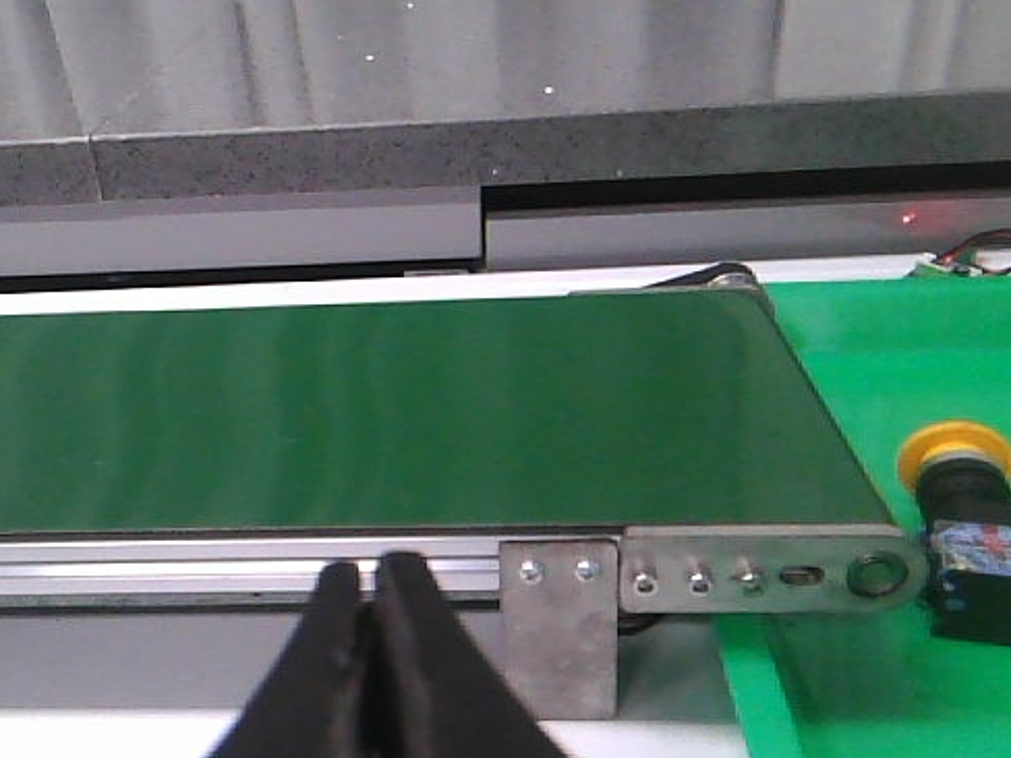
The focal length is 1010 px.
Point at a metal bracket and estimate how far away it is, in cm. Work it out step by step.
Pixel: (564, 618)
Opposite edges: (502, 628), (618, 628)
Size in the image = 618 - 502 = 116 px
Real size ≈ 3.2 cm
Depth = focal length * real size / size in the image = 1010 * 3.2 / 116 = 27.9 cm
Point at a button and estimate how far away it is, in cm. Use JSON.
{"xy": [958, 502], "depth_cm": 33.5}
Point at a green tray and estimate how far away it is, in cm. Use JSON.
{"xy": [933, 756], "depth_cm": 28.1}
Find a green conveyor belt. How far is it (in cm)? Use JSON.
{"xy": [245, 413], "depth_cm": 34.9}
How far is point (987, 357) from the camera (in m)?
0.458
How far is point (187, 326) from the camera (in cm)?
41.0
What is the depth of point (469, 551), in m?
0.283
